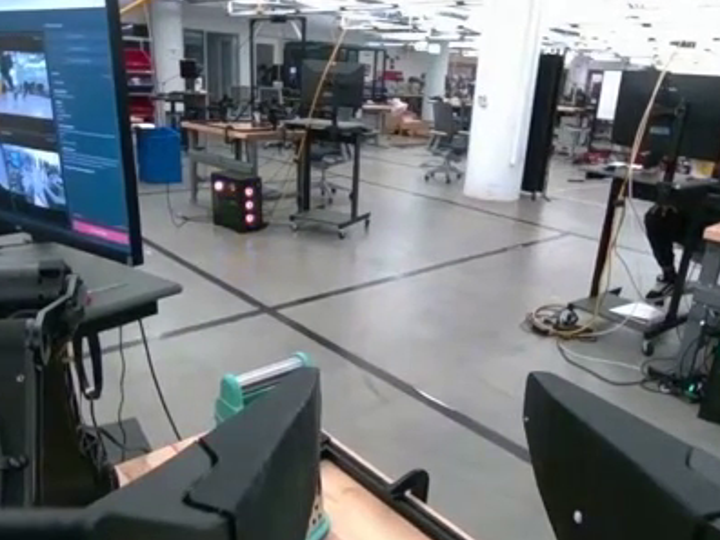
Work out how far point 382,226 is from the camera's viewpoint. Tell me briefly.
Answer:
Depth: 19.5 ft.
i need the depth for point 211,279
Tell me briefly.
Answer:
Depth: 14.4 ft.
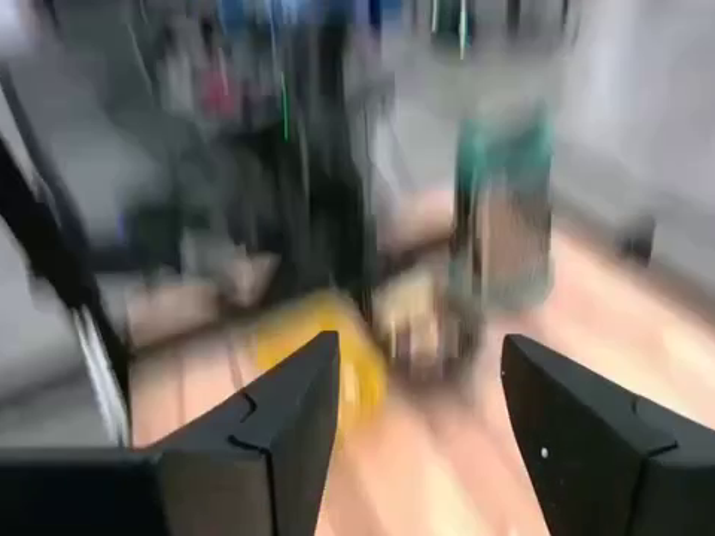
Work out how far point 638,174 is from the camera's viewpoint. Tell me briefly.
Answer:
Depth: 8.5 ft.
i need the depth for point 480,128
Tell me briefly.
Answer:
Depth: 1.9 ft.
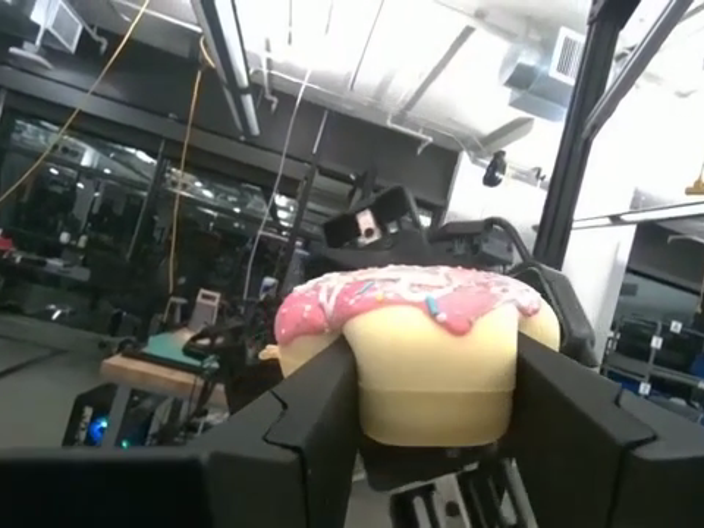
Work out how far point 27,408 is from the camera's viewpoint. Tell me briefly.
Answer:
Depth: 11.5 ft.
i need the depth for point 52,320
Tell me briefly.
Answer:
Depth: 16.2 ft.
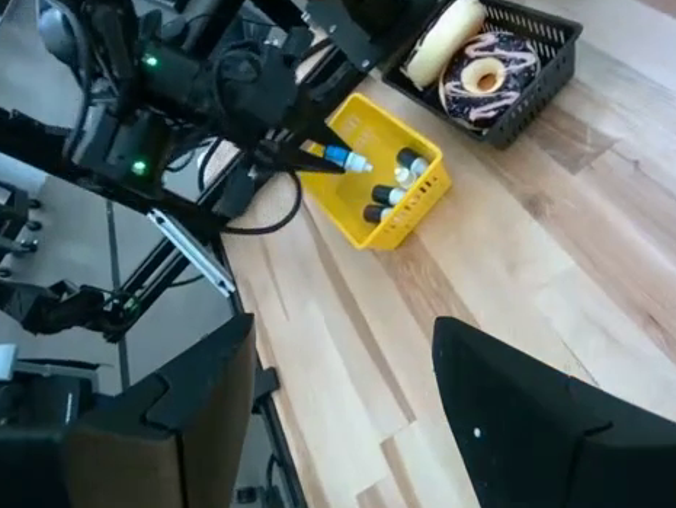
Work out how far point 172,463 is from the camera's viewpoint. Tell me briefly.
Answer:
Depth: 0.2 ft.
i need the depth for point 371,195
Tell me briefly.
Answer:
Depth: 1.7 ft.
